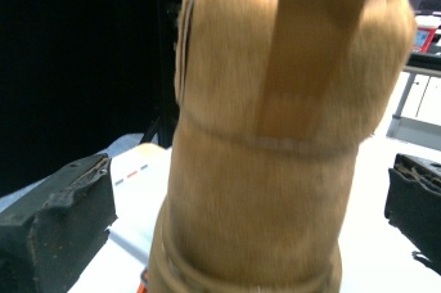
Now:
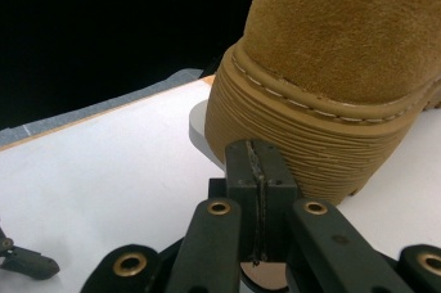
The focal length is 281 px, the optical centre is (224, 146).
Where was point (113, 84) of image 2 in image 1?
[50, 161]
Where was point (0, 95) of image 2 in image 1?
out of view
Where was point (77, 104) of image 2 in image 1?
[11, 188]
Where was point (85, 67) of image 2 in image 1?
[17, 150]
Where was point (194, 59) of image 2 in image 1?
[133, 125]
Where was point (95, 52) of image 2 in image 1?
[27, 133]
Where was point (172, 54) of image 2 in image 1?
[110, 124]
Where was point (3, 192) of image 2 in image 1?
out of view
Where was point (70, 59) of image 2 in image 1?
out of view
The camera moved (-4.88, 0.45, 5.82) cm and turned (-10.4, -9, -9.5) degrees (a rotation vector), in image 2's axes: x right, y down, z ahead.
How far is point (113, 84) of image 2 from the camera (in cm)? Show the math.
Match in image 1: (50, 161)
Lens distortion: small
Corrected for the turn = (50, 161) rotated by (10.4, 9, 9.5) degrees = (108, 87)
Disparity in x = 108 - 113 = -5 px, too small to triangulate
Depth ~ 114.1 cm
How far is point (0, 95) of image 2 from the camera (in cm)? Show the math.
Match in image 1: out of view, so can't triangulate
Depth ~ 88.8 cm
